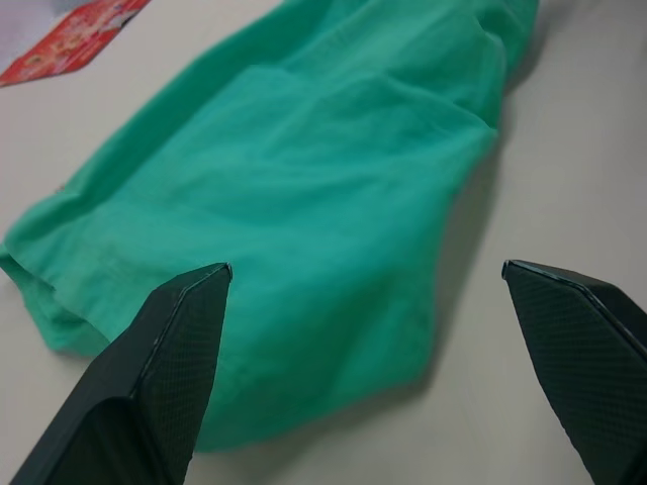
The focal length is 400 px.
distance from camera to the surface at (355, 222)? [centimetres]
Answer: Approx. 15.6 centimetres
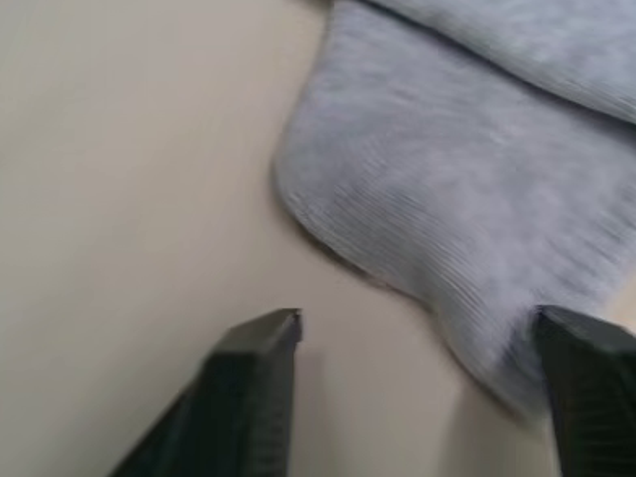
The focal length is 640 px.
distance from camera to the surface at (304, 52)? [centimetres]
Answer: Approx. 15.6 centimetres
